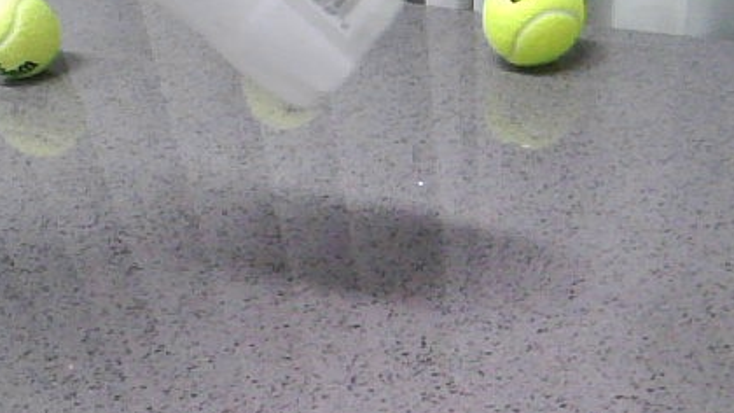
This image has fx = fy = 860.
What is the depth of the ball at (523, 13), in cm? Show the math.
Actual size ≈ 6.6 cm
Edges: (483, 13), (584, 13)
Size in the image = 584 − 483 = 101 px
Distance from the camera = focal length × actual size ÷ size in the image = 860 × 6.6 ÷ 101 = 56.2 cm
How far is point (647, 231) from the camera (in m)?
0.432
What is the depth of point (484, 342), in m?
0.376
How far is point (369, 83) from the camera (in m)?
0.605
